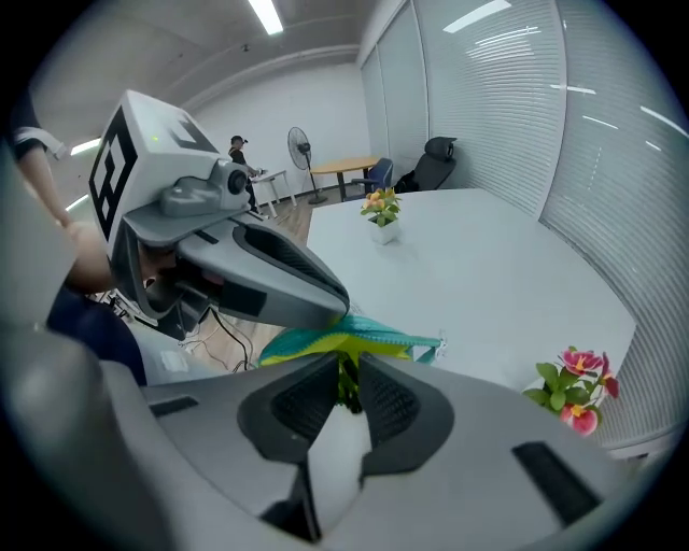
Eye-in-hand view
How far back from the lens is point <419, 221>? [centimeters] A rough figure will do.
54 cm.
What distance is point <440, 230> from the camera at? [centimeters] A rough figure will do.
48 cm.
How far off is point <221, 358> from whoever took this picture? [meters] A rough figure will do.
1.06 m.
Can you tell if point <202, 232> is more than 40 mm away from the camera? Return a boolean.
True
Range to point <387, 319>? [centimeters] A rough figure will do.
30 cm.
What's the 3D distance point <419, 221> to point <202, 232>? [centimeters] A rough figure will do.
60 cm.
